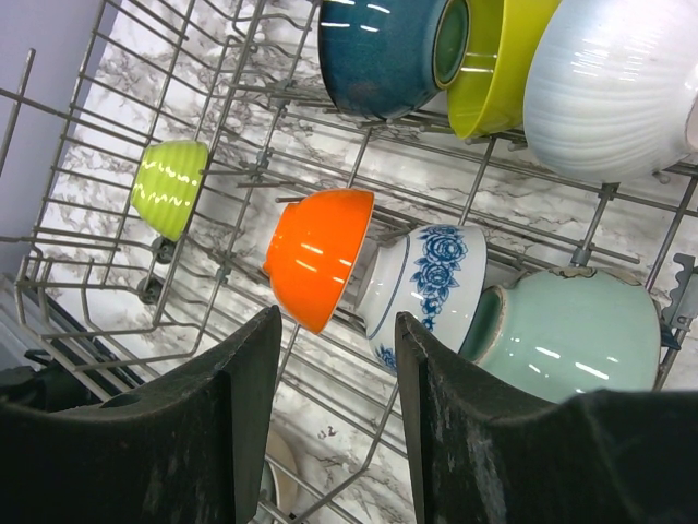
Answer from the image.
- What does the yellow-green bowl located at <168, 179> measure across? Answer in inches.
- A gripper closing on the yellow-green bowl located at <168, 179> needs an opening of about 2.3 inches.
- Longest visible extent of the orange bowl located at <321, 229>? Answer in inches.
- Measured along its longest side, the orange bowl located at <321, 229> is about 3.8 inches.
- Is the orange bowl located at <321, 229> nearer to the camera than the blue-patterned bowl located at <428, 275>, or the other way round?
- Out of the blue-patterned bowl located at <428, 275> and the orange bowl located at <321, 229>, closest to the camera is the blue-patterned bowl.
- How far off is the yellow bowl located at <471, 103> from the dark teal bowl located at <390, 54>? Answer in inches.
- The dark teal bowl located at <390, 54> and the yellow bowl located at <471, 103> are 3.2 inches apart.
